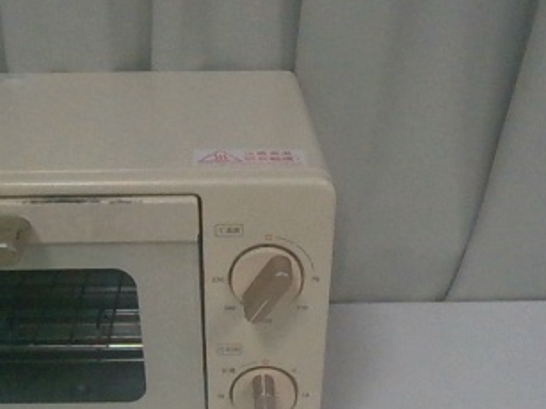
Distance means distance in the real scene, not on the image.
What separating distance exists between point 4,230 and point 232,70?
0.807 ft

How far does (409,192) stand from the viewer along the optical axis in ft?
1.882

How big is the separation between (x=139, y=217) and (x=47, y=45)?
217mm

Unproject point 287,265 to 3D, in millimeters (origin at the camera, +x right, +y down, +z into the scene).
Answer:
(7, 30, 347)

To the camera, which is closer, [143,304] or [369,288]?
[143,304]

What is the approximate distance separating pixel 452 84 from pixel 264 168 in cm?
24.0

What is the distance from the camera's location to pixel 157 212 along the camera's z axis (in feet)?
1.098

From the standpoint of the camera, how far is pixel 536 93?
515mm

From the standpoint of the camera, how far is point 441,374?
0.539 metres

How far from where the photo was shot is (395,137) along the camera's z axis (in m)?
0.548

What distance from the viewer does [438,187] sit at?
573mm

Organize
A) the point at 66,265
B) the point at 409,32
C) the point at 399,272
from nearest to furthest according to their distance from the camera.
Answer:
the point at 66,265
the point at 409,32
the point at 399,272

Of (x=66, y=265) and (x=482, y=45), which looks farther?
(x=482, y=45)

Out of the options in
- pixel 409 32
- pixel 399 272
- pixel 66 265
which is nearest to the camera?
pixel 66 265

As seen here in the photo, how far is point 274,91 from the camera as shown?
18.42 inches

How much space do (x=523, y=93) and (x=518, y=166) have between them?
57mm

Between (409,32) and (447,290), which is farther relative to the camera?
(447,290)

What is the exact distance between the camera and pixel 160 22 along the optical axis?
0.495m

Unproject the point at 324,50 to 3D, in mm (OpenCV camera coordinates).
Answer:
(34, -105, 506)

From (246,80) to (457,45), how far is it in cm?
15.2

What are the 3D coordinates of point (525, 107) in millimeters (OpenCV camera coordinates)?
(176, -67, 521)

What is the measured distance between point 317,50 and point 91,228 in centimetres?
23.8

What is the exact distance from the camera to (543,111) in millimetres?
521
